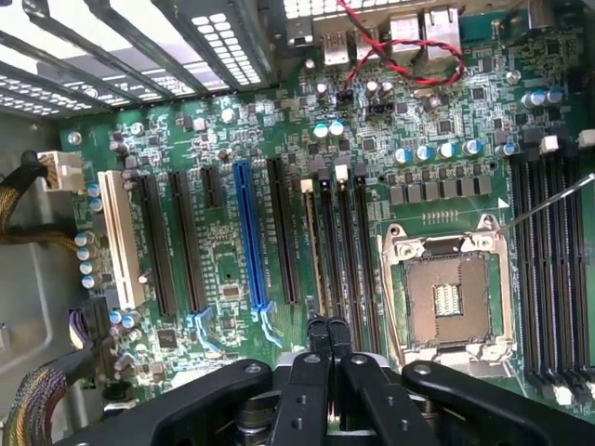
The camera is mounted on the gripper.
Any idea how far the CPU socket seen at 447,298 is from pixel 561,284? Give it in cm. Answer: 6.8
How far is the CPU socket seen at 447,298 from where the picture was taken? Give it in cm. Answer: 22.7
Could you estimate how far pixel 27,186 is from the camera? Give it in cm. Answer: 17.7
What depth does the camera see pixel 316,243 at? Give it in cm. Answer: 22.7
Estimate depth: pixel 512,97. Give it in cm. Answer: 21.4
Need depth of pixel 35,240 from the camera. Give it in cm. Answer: 20.8
